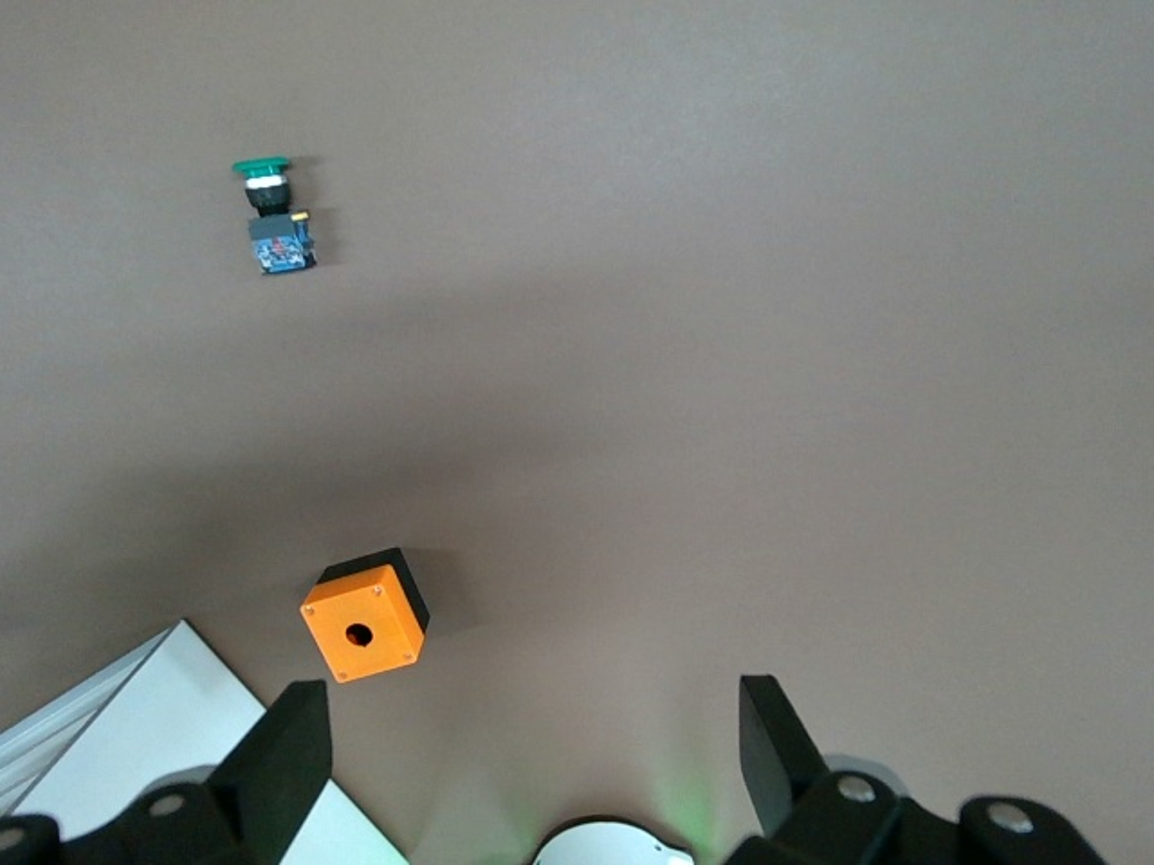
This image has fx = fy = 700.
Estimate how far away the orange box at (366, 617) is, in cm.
60.4
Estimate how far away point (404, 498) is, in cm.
59.6
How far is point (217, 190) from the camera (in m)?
0.51
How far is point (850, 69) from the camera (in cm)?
49.4
